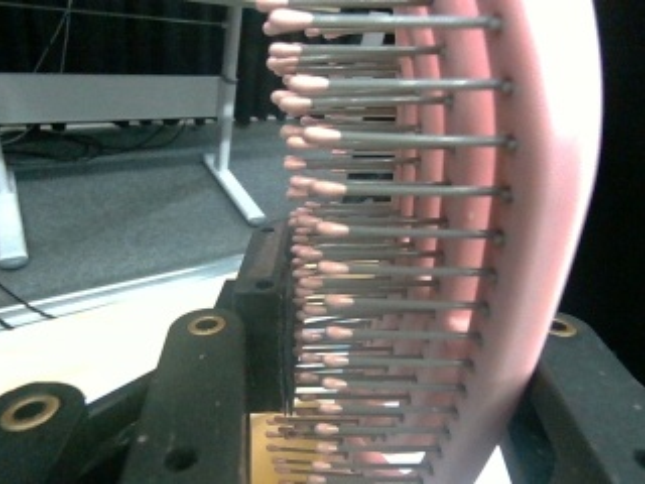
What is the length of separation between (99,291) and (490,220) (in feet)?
4.128

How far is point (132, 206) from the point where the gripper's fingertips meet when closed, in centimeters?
151.4

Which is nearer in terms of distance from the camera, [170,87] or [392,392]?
[392,392]

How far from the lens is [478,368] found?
0.226 ft

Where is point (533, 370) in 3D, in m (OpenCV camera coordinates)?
(0.033, 0.020, 0.068)

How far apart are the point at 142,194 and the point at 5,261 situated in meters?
0.506

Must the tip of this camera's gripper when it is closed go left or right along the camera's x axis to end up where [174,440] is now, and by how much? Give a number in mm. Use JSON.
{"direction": "left", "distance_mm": 26}

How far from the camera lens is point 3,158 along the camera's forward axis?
4.248 feet

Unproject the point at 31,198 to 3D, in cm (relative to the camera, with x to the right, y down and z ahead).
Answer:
(-95.1, -14.2, 139.4)

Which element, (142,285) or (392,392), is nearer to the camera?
(392,392)

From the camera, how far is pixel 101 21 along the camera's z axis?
1434 millimetres

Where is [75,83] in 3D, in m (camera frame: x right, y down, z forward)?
(-0.764, -0.490, 1.323)

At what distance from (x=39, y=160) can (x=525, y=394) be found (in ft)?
6.145

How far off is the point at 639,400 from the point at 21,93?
158.8cm

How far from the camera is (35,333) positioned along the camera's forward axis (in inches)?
13.14

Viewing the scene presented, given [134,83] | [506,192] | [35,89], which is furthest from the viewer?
[134,83]

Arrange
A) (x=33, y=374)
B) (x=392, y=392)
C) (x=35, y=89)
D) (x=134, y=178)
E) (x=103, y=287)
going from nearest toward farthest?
(x=392, y=392) < (x=33, y=374) < (x=103, y=287) < (x=35, y=89) < (x=134, y=178)

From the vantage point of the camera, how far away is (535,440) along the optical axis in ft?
0.222

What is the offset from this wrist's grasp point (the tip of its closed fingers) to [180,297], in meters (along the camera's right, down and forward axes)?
(-0.138, 0.044, 0.284)

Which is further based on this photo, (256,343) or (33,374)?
(33,374)

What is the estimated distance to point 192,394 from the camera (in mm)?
59

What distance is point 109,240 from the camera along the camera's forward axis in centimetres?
131.6

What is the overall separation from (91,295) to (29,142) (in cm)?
89.1

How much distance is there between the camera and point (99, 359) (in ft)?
1.074

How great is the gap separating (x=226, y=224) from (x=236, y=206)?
0.333 feet

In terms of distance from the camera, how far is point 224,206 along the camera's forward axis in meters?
1.588

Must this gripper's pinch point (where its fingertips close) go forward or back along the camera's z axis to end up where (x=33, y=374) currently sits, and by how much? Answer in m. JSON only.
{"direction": "forward", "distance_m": 0.194}
